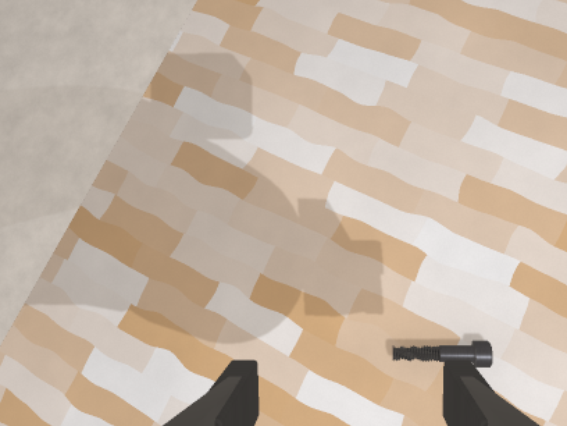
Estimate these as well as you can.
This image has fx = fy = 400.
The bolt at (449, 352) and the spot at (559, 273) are 6.8 centimeters apart.
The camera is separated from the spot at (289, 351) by 20.3 centimeters.
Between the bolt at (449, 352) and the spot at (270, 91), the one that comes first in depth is the bolt at (449, 352).
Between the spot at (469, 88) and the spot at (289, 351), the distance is 17.2 centimeters.
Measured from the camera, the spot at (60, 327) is 24.5 centimeters away.
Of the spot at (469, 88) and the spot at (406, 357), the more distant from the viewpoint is the spot at (469, 88).
